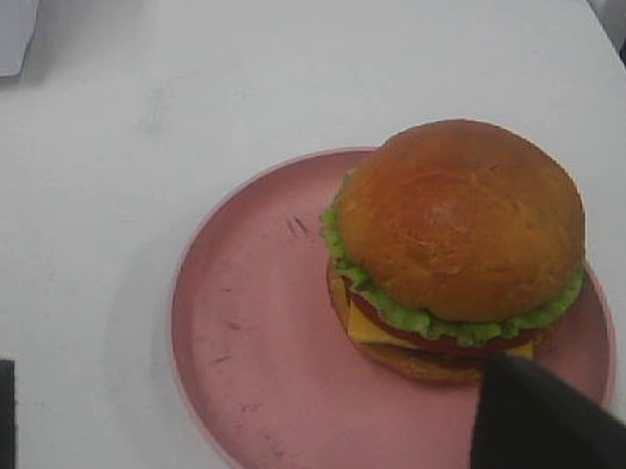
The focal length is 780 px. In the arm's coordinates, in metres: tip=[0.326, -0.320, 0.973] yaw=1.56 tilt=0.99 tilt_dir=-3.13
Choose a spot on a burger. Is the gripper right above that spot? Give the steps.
Burger: at (458, 247)
Going straight down, the gripper lands: below the image
Gap right in the image ≈ 0.087 m
Gap up in the image ≈ 0.128 m
Image right, in the arm's axes = (cos(yaw), sin(yaw)) = (cos(1.56), sin(1.56)) = (0.011, 1.000)
Image up, in the arm's axes = (-sin(yaw), cos(yaw)) = (-1.000, 0.011)
Move = gap right × image right + gap up × image up = 0.087 × (0.011, 1.000) + 0.128 × (-1.000, 0.011) = (-0.127, 0.088) m
Goal = tip + move = (0.326, -0.320) + (-0.127, 0.088) = (0.199, -0.232) m
Distance to move = √((-0.127)² + 0.088²) = 0.155 m
Lined up (within 0.02 m)? 0.155 ≥ 0.02, so no
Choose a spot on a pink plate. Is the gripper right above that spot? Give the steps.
Pink plate: at (261, 364)
Going straight down, the gripper lands: below the image
Gap right in the image ≈ 0.007 m
Gap up in the image ≈ 0.116 m
Image right, in the arm's axes = (cos(yaw), sin(yaw)) = (cos(1.56), sin(1.56)) = (0.011, 1.000)
Image up, in the arm's axes = (-sin(yaw), cos(yaw)) = (-1.000, 0.011)
Move = gap right × image right + gap up × image up = 0.007 × (0.011, 1.000) + 0.116 × (-1.000, 0.011) = (-0.116, 0.008) m
Goal = tip + move = (0.326, -0.320) + (-0.116, 0.008) = (0.210, -0.312) m
Distance to move = √((-0.116)² + 0.008²) = 0.116 m
Lined up (within 0.02 m)? 0.116 ≥ 0.02, so no
